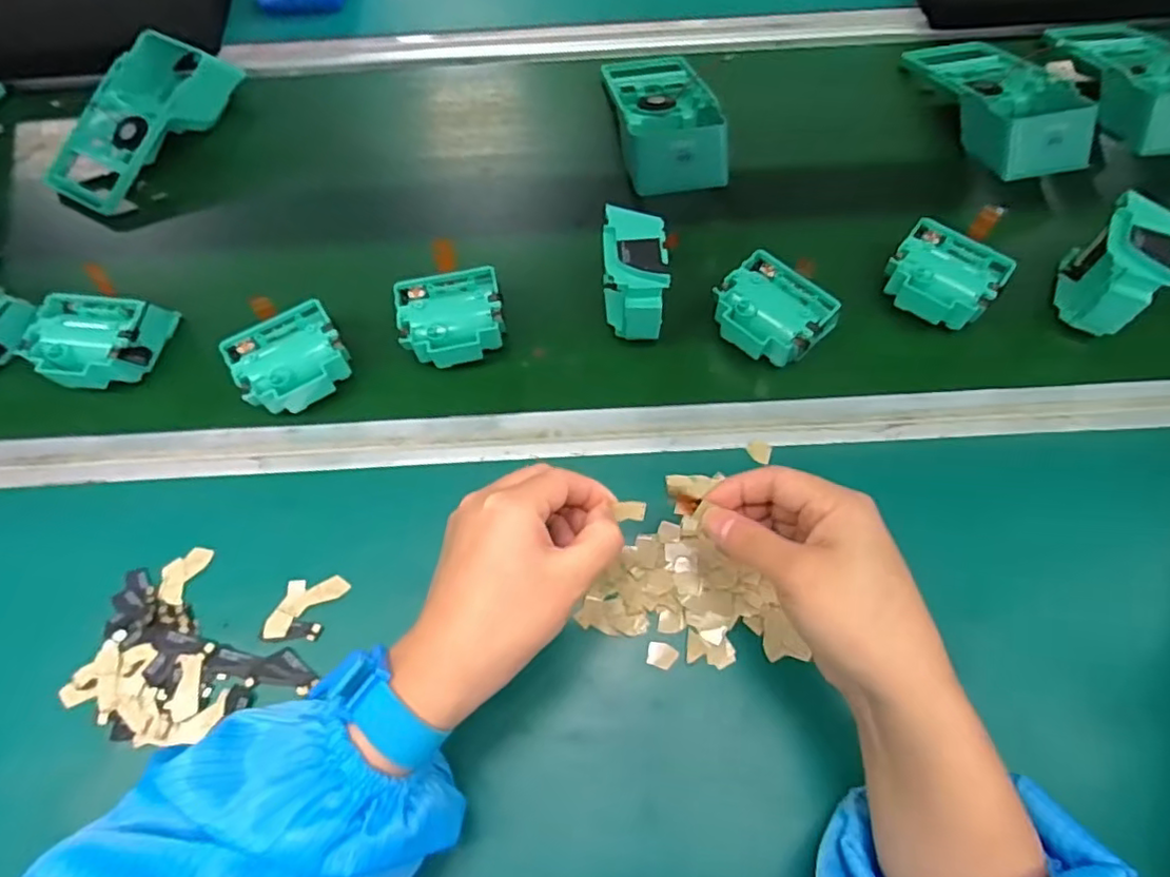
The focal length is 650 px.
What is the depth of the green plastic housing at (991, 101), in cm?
55.0
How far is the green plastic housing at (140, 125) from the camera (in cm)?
58.5
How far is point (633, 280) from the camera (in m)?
0.443
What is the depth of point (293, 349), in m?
0.445
